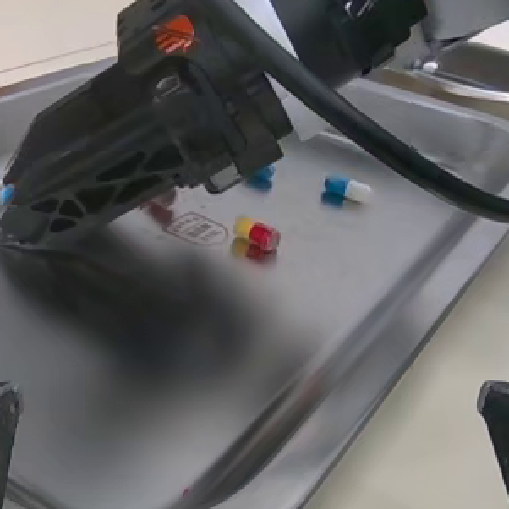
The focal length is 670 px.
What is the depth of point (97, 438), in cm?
16.4
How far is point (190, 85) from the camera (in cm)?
18.1
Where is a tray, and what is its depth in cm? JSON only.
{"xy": [197, 377], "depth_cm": 18.6}
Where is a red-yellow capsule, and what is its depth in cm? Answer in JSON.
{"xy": [259, 234], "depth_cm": 24.3}
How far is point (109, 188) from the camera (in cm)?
20.6
